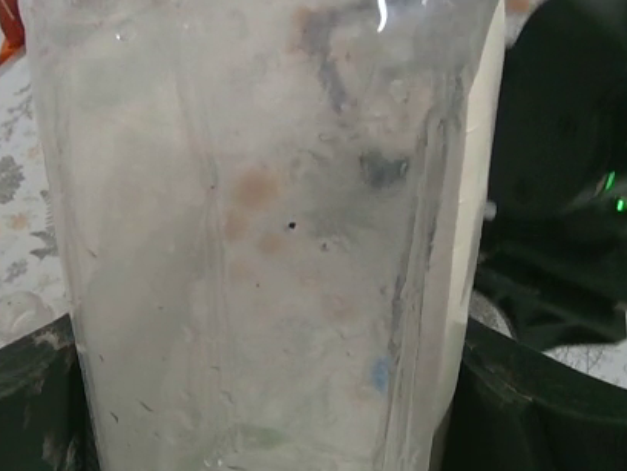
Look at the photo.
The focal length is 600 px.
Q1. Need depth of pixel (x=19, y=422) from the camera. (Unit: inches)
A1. 3.0

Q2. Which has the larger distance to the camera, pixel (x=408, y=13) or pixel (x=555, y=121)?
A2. pixel (x=555, y=121)

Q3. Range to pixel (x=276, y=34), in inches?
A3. 2.4

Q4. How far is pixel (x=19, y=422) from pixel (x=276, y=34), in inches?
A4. 2.3

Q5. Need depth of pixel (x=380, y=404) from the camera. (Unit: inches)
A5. 3.1

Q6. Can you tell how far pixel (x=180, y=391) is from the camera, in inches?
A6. 3.0

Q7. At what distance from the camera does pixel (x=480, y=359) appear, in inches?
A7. 3.7

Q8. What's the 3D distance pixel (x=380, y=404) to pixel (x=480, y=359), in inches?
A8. 0.9

